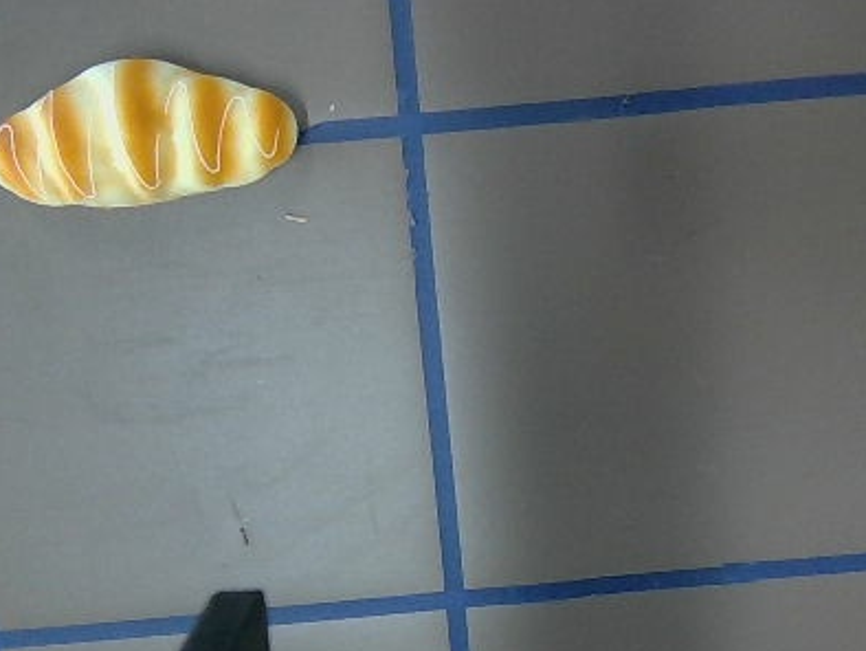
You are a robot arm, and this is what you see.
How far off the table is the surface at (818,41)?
Its height is 0.0 centimetres.
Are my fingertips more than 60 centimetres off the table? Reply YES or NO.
NO
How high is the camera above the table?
The camera is at 47.9 centimetres.
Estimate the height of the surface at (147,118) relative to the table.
Its height is 3.4 centimetres.
